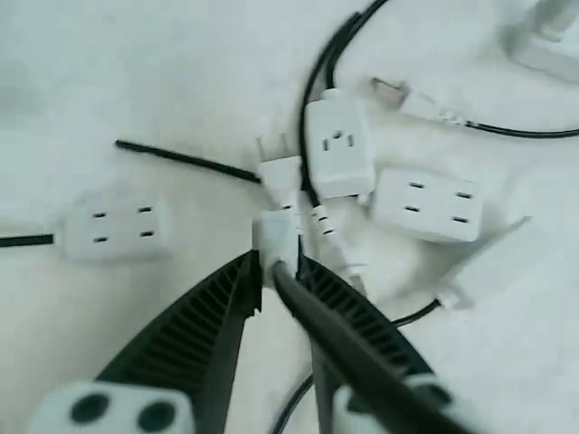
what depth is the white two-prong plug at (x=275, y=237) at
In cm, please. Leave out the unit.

13.3

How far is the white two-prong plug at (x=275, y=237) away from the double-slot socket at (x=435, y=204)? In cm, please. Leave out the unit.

9.7

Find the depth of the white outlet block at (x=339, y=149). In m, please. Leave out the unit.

0.197

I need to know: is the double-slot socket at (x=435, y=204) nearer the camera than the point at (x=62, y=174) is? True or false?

true

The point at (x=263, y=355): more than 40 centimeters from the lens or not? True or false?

false

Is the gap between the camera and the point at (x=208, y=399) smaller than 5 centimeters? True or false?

false

